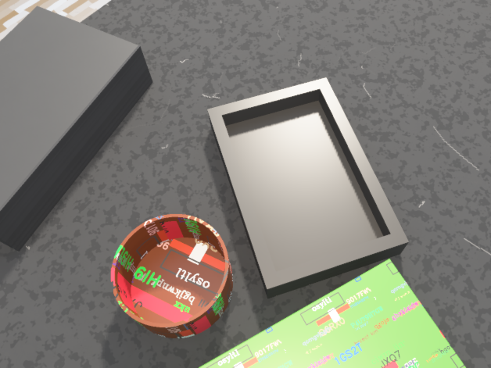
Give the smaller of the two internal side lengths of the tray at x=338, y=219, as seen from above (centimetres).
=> 7 centimetres.
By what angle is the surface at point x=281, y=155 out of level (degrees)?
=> 0 deg.
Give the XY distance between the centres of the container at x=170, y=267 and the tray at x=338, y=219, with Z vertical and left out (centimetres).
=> 9 centimetres.
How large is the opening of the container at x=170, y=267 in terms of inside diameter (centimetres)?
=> 6 centimetres.
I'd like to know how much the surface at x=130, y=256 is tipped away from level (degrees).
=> 90 deg.
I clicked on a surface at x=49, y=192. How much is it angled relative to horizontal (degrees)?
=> 90 deg.
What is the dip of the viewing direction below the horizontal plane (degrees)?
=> 62 deg.
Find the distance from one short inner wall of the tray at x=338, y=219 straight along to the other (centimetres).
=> 11 centimetres.
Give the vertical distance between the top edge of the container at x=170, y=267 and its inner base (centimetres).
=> 3 centimetres.
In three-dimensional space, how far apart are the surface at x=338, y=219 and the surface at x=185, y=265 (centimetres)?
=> 9 centimetres.
